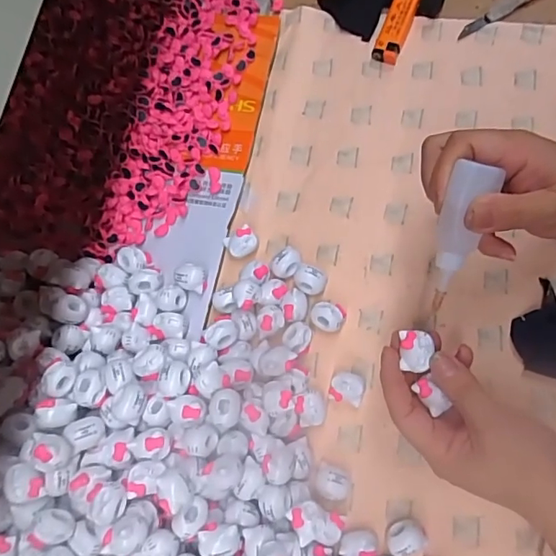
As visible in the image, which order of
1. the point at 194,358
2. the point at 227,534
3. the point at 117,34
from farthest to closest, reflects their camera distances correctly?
the point at 117,34 → the point at 194,358 → the point at 227,534

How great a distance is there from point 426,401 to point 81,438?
0.23 m

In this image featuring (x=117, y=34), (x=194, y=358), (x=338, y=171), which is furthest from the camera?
(x=117, y=34)

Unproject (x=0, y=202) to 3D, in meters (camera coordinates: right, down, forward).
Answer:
(-0.244, -0.067, 0.484)

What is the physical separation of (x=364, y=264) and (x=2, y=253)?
306 mm

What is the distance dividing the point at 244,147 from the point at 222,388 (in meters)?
0.21

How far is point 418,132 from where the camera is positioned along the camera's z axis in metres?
0.42

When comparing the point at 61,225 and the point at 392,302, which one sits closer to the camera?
the point at 392,302

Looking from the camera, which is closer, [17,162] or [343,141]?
[343,141]

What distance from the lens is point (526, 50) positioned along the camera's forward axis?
404 mm

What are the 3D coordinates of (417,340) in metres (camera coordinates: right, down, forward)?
(0.086, 0.038, 0.299)

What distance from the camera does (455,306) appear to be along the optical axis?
14.61 inches

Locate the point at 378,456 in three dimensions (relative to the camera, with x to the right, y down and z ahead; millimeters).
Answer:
(74, 130, 356)

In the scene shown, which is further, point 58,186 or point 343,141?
point 58,186

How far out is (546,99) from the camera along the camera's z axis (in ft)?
1.28

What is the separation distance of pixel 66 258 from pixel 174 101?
0.16m

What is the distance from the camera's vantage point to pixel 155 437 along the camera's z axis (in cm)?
34.3

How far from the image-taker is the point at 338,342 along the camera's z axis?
38.5 centimetres

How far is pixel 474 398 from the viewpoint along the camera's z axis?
28.0 cm

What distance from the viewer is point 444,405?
0.994 ft

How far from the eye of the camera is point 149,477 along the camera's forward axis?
1.092ft

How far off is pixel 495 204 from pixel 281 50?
0.29 m

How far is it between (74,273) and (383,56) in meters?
0.31
